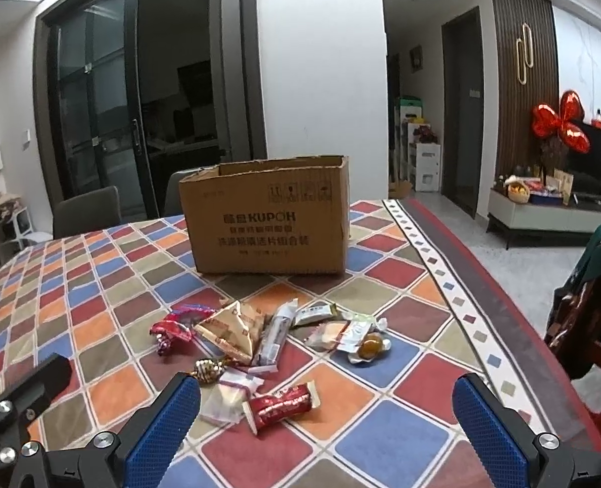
**Estimate the distance from the camera to the surface at (x=261, y=228).
A. 4.3m
B. 0.9m
C. 2.0m
D. 0.4m**
D

**Estimate the distance from the camera to the surface at (x=342, y=182).
A. 0.8m
B. 0.2m
C. 1.5m
D. 0.4m**
D

**Estimate the distance from the camera to the surface at (x=399, y=102).
A. 1.0m
B. 3.7m
C. 2.0m
D. 7.0m**
B

**Estimate the distance from the camera to the surface at (x=564, y=145).
A. 3.0m
B. 1.7m**
B

**Estimate the distance from the camera to the surface at (x=109, y=166).
A. 3.5m
B. 1.6m**
B

**Estimate the distance from the camera to the surface at (x=393, y=261).
A. 0.3m
B. 0.2m
C. 0.1m
D. 0.5m**
D

**Compute the depth of the surface at (x=123, y=78) in camera coordinates.
A. 0.7m
B. 1.4m
C. 0.1m
D. 0.3m**
B

